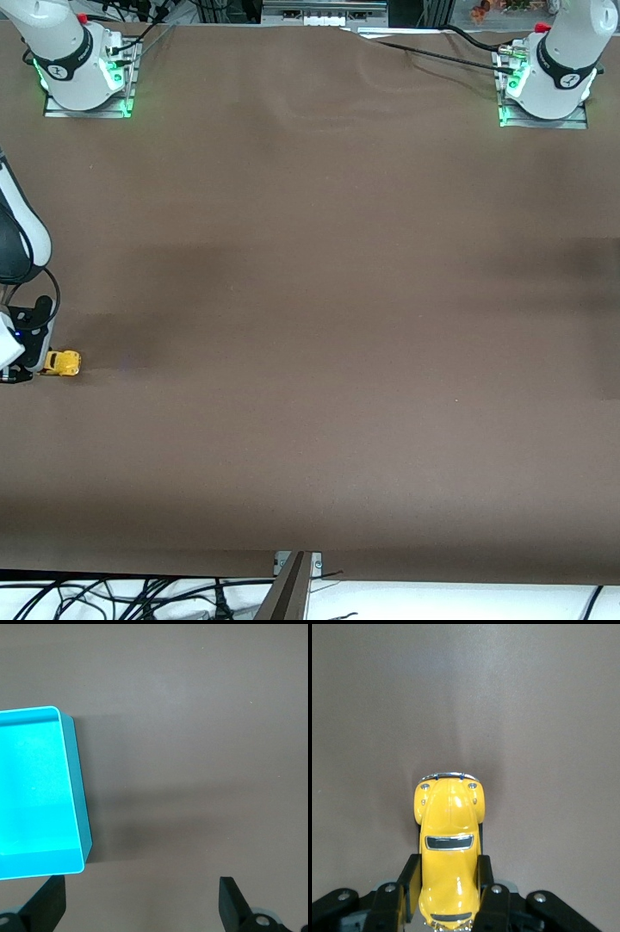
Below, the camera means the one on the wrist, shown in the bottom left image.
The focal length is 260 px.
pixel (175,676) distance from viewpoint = 54.6 cm.
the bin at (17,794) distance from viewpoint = 59.3 cm.
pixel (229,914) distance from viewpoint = 12.4 cm.
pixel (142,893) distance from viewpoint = 63.0 cm.
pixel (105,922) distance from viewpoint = 64.4 cm.
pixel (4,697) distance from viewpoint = 55.7 cm.
